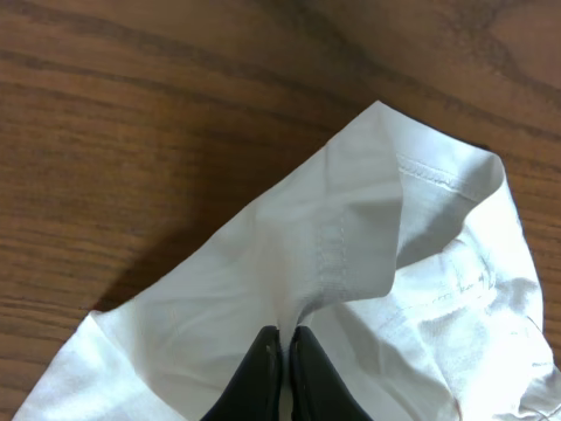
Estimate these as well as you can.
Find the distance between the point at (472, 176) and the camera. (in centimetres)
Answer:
15.4 centimetres.
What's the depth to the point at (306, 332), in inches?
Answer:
3.4 inches.
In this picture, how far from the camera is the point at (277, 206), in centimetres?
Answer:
14.8 centimetres.
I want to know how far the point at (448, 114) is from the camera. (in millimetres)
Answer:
158 millimetres.
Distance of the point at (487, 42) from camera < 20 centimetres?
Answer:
Yes.
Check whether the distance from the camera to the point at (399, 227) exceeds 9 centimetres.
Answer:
Yes.
